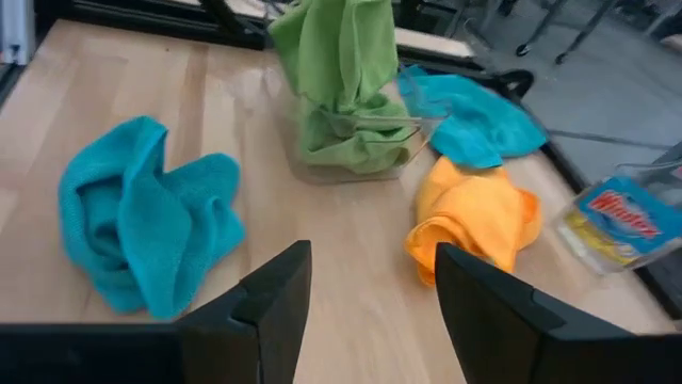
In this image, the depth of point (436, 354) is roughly 30 cm.
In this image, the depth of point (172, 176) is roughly 32 cm.
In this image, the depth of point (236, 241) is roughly 30 cm.
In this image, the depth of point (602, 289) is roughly 41 cm.
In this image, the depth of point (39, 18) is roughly 42 cm.
